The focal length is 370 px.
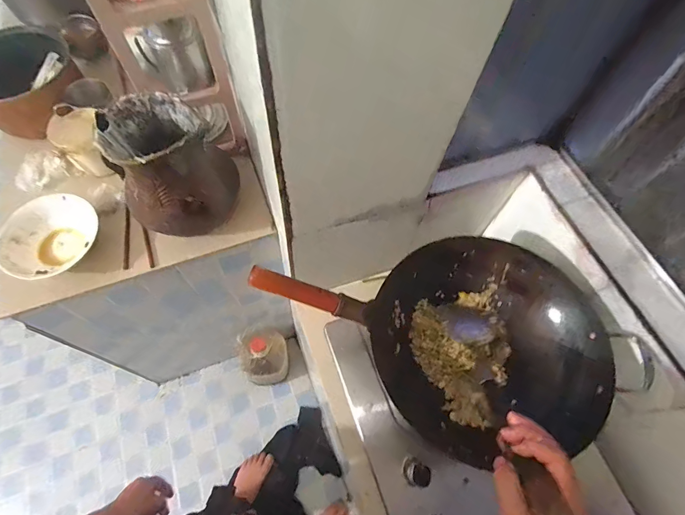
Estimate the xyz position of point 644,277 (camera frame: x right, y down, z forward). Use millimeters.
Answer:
(511, 35, 658)

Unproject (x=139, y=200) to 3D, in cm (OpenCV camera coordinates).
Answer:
(-33.9, -9.4, 60.8)

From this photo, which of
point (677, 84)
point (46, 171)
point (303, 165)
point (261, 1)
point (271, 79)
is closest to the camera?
point (261, 1)

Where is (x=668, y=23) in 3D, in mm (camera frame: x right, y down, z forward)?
(441, -316, 533)

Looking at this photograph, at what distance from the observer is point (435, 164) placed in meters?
0.591

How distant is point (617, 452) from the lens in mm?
762

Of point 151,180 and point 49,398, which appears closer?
point 151,180

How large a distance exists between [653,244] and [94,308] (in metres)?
1.028

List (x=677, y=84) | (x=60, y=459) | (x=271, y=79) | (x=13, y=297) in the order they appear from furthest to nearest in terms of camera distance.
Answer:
1. (x=60, y=459)
2. (x=13, y=297)
3. (x=677, y=84)
4. (x=271, y=79)

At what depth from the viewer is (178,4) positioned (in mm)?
574

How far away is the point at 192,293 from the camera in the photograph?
844 mm

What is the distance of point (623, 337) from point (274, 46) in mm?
674

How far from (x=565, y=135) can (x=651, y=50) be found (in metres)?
0.176

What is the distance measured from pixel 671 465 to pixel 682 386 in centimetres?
19.9

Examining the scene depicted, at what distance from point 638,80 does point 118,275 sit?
3.026ft

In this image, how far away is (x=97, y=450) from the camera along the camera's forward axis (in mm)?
1194

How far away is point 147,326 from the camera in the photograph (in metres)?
0.883

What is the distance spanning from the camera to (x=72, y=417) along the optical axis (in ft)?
3.982

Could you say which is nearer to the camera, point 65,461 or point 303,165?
point 303,165

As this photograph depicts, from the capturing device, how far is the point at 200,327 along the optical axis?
0.993 metres

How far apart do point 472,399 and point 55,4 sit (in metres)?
1.265

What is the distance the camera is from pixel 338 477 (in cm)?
121.1
